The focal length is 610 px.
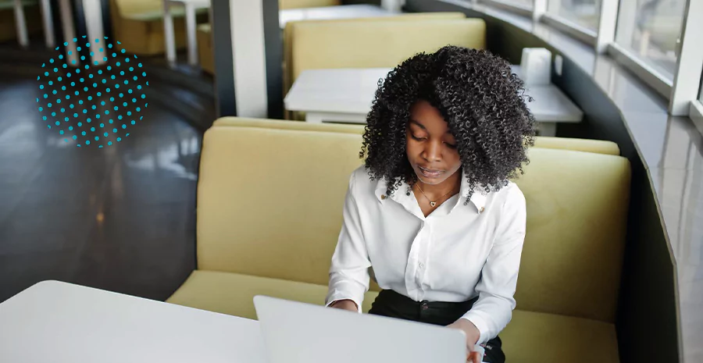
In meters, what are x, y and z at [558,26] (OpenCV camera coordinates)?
(1.05, -0.79, 3.09)

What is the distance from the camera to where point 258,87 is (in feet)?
9.14

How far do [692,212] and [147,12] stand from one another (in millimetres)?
6672

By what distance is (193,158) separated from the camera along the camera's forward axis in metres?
4.05

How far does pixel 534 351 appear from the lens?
149 cm

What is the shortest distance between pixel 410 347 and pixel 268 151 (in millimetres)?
1057

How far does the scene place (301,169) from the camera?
1684 mm

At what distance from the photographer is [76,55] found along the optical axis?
23.4ft

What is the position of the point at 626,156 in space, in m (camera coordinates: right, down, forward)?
(0.74, -0.07, 1.64)

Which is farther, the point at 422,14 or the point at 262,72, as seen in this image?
the point at 422,14

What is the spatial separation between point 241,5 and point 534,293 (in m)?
1.74

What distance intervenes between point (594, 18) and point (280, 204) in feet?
6.27

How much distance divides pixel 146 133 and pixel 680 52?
388cm

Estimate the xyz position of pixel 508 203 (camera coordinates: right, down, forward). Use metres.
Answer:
(0.32, 0.04, 1.24)

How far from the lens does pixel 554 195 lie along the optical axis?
152cm

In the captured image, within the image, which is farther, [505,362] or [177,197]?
[177,197]

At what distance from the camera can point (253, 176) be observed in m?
1.72

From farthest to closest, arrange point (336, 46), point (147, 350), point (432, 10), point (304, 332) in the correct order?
1. point (432, 10)
2. point (336, 46)
3. point (147, 350)
4. point (304, 332)

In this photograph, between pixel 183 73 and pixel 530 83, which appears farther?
pixel 183 73

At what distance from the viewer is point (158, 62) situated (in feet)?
22.5

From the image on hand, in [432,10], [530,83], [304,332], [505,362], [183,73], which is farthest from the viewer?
[183,73]

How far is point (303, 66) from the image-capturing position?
3342 millimetres

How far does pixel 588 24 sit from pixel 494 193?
6.50ft
